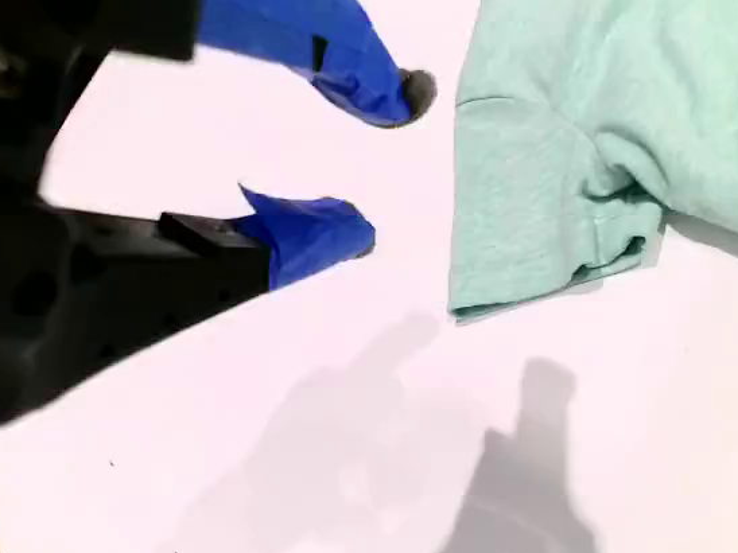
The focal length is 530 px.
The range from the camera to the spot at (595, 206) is 11.9 cm.
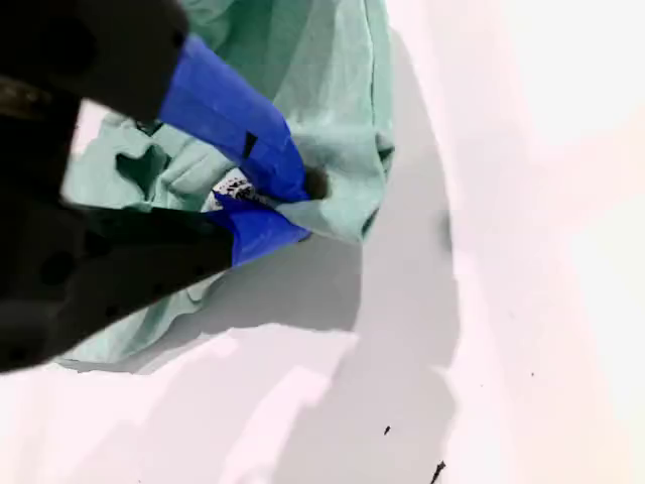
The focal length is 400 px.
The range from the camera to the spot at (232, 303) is 19.4 cm.
